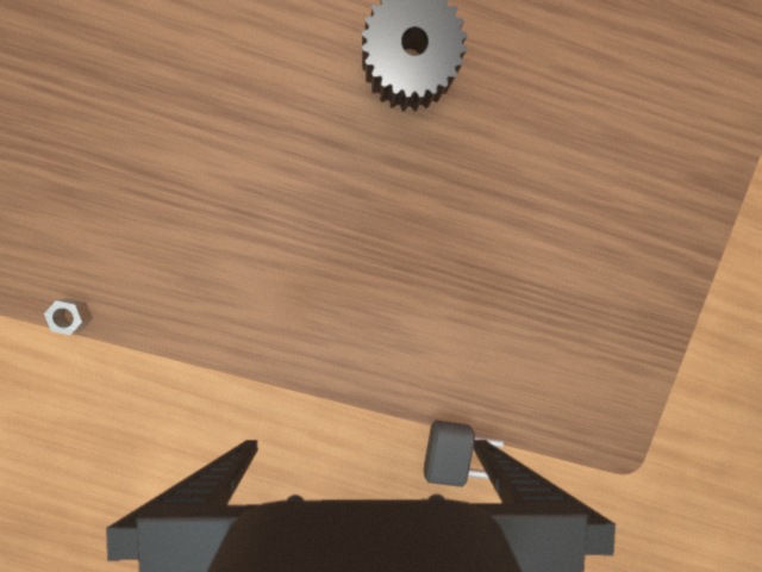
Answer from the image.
Operator check: point (760, 192) left or right of TCP?
right

Follow the gripper's pointing line: does it get within 1 inch of the charger?
no

is the gear on the gripper's right side
yes

how far ahead along the gripper direction is the charger
Measure in inches.
2.1 inches

nearest to the jaws — the nut or point (388, 342)?
point (388, 342)

Tell me whether point (524, 396) is left or right of the end effector.
right

For the gripper to line up with the gear, what vertical move in the tool frame is needed, in inches?
6.9 inches up

